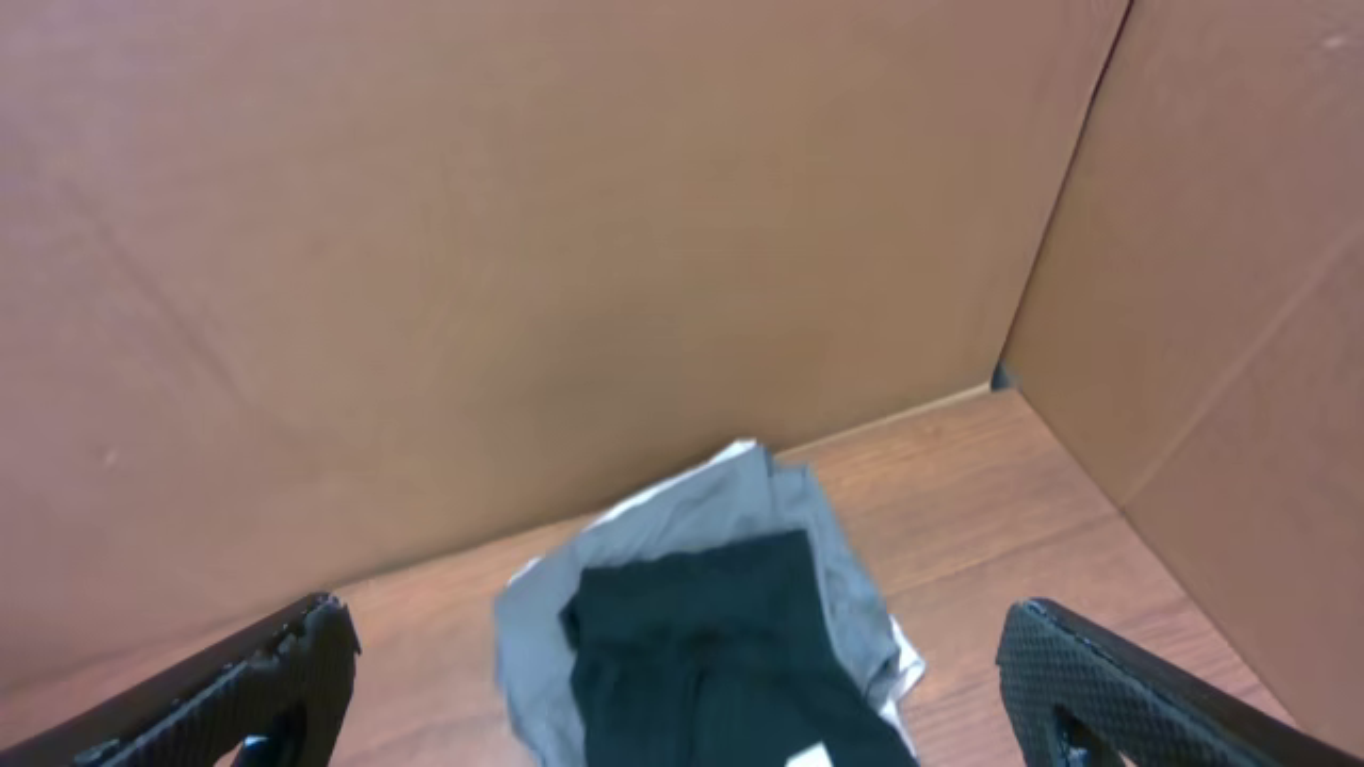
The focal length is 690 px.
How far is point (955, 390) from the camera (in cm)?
76.4
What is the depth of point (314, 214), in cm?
39.7
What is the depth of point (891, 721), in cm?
50.7
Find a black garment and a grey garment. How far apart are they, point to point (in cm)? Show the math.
Black garment: at (712, 684), depth ≈ 47.0 cm
Grey garment: at (747, 499), depth ≈ 55.9 cm
Offset in the image plane ≈ 11.6 cm
Depth offset = 55.9 - 47.0 = 8.9 cm
Straight-line distance = √(offset in the image plane² + depth offset²) = √(11.6² + 8.9²) = 14.6 cm
